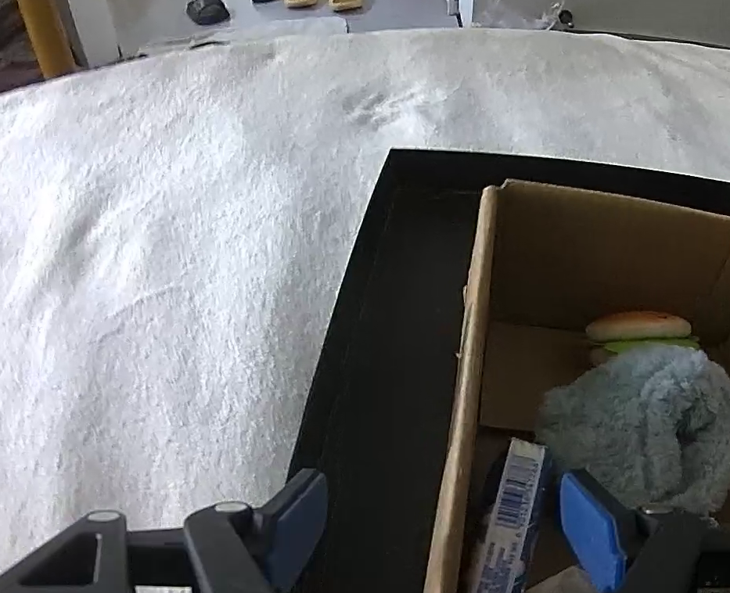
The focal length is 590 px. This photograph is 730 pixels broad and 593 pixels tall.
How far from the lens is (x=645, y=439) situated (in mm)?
189

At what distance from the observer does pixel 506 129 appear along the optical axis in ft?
1.45

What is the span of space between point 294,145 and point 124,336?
0.20 metres

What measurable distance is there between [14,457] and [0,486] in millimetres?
20

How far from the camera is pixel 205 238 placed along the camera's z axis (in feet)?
1.27

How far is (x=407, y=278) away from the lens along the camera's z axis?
330 mm

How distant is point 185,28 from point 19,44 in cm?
69.1

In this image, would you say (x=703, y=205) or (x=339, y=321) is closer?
(x=339, y=321)

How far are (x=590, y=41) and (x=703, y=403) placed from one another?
47.6 centimetres

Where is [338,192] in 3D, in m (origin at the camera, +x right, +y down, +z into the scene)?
(-0.019, -0.072, 0.402)

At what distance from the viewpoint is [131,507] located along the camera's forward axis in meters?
0.26

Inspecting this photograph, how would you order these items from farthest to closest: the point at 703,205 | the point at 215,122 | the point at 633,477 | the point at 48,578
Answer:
the point at 215,122 > the point at 703,205 > the point at 633,477 > the point at 48,578

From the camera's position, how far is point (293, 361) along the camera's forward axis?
30.1 centimetres

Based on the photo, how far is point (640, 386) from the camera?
0.20m

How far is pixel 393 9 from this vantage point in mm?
1610

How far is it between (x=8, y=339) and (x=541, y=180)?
0.37m

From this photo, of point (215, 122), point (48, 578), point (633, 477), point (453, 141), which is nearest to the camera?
point (48, 578)

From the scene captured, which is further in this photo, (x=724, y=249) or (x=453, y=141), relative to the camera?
(x=453, y=141)

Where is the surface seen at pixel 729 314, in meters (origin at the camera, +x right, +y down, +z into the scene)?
(0.181, 0.006, 0.249)

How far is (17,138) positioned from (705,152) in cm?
66.3

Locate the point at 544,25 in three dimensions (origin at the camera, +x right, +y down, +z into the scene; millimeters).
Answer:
(414, -671, 1264)

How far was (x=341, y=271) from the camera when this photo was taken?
347 millimetres

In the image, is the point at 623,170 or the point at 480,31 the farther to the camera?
the point at 480,31
